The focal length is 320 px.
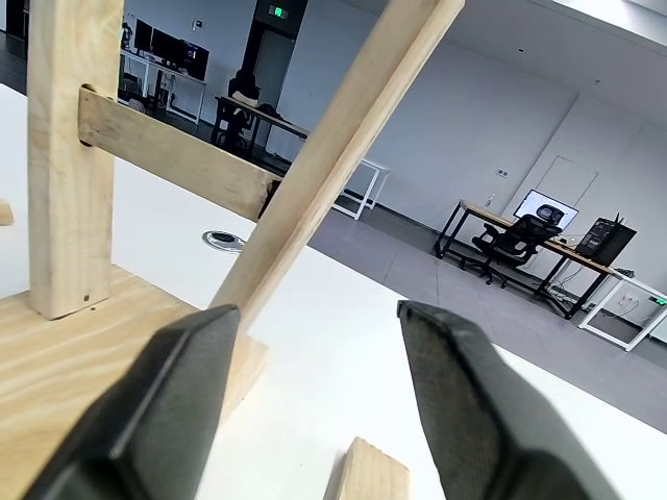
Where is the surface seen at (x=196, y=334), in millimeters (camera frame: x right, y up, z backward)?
(-31, -14, -73)

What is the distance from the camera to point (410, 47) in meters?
0.116

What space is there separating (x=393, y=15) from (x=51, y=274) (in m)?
0.219

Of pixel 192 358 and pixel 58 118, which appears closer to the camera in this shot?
pixel 192 358

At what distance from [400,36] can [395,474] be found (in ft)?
0.711

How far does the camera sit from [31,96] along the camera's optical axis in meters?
0.150

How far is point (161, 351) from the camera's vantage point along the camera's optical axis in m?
0.066

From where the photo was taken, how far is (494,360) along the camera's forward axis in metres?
0.064

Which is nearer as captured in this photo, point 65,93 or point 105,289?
point 65,93

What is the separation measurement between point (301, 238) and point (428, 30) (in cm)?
9.3

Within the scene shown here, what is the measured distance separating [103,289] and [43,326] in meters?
0.039

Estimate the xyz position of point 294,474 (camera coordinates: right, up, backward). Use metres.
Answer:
(-0.022, -0.124, -0.196)

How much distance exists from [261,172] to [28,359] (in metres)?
0.162

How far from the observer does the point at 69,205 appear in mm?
176

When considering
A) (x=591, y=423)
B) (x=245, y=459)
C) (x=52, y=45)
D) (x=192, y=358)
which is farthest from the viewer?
(x=591, y=423)

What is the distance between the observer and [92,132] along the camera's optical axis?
0.165 metres

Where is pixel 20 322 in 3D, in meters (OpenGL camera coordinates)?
(-0.184, -0.028, -0.186)

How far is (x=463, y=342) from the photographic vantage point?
0.225 ft

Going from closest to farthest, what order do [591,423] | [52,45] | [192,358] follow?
[192,358] < [52,45] < [591,423]

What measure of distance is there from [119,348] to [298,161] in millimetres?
160

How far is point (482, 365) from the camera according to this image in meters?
0.063

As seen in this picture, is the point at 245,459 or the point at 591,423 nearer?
the point at 245,459

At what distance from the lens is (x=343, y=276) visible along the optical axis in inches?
18.40
